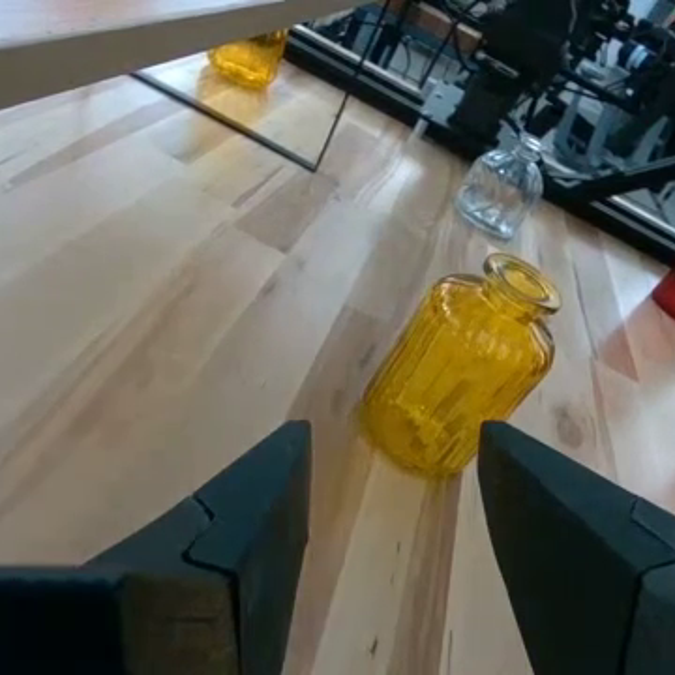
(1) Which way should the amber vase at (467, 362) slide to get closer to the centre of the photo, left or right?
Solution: Left.
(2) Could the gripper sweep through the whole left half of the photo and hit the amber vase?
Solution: No.
